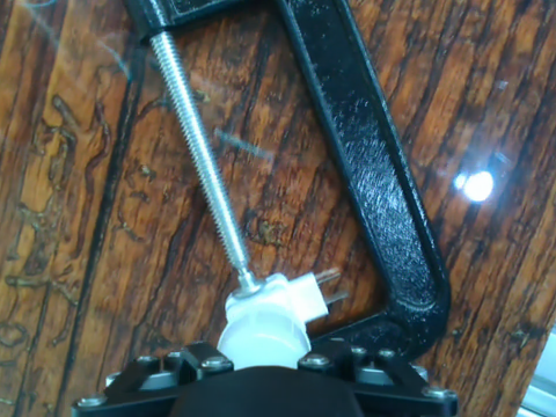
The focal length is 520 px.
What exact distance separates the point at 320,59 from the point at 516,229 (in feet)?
0.571

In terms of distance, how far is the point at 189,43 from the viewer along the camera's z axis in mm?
348

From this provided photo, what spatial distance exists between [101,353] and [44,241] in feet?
0.285

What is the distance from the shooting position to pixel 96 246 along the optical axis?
14.13 inches

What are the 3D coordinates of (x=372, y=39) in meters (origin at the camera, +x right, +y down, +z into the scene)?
(0.063, -0.112, 0.348)

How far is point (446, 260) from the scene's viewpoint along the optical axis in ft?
1.172

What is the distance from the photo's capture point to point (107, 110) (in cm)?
35.2

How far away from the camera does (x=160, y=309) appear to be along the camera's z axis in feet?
1.188

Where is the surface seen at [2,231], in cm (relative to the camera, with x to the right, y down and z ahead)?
(-18.9, 1.5, 36.0)

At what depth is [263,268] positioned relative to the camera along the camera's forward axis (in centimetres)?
36.0

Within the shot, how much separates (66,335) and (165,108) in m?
0.171

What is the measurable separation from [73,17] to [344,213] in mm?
223

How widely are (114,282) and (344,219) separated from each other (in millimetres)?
164

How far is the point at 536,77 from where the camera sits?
0.348m

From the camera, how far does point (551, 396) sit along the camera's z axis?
1.193 ft

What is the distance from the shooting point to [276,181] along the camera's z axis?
355 mm

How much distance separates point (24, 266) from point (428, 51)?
31.0 centimetres

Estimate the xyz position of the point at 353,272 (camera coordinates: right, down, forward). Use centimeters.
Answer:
(5.2, 4.4, 35.9)
